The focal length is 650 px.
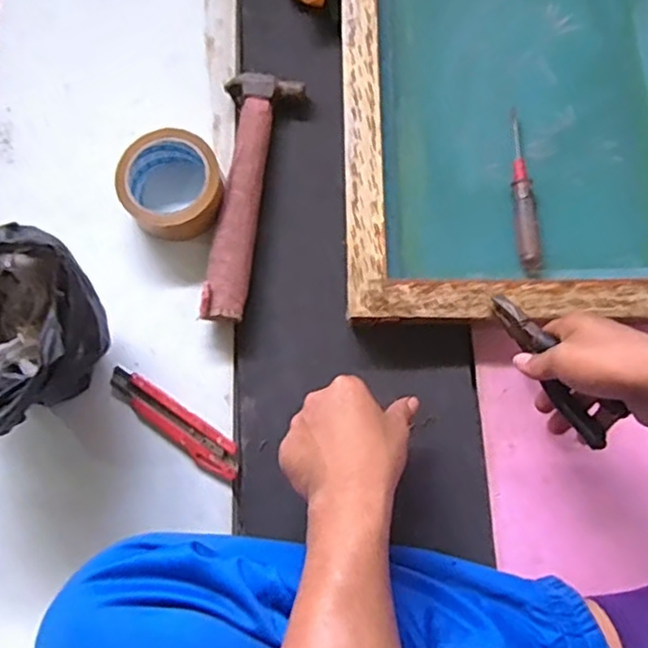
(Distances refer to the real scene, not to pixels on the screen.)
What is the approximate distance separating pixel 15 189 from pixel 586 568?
2.136 ft

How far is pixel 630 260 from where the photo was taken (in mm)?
633

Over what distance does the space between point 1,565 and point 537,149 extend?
64.8cm

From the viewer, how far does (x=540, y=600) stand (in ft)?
1.729

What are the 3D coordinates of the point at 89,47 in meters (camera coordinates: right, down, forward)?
(-0.256, -0.302, 0.698)

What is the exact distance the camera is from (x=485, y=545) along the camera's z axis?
58.3 cm

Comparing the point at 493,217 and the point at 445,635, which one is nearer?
the point at 445,635

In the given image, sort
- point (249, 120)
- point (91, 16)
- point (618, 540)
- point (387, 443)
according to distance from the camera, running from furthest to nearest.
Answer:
1. point (91, 16)
2. point (249, 120)
3. point (618, 540)
4. point (387, 443)

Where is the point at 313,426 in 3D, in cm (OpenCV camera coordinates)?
(-0.8, 7.8, 50.1)

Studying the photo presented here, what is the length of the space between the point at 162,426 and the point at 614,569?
41.8 cm

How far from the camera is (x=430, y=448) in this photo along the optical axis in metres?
0.599

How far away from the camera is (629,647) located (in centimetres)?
50.9

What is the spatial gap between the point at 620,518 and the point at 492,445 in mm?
123

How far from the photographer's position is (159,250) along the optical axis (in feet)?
2.094

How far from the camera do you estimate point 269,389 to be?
0.615 metres

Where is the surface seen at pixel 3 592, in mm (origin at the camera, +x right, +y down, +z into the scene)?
(-288, 240, 597)

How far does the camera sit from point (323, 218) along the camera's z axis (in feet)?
2.149

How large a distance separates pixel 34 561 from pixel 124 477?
0.107m

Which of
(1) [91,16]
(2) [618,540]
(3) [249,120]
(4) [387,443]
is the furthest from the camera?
(1) [91,16]

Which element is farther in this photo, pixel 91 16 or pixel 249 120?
pixel 91 16

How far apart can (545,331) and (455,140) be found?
0.228 m

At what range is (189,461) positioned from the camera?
0.609 meters

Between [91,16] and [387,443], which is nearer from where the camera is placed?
[387,443]
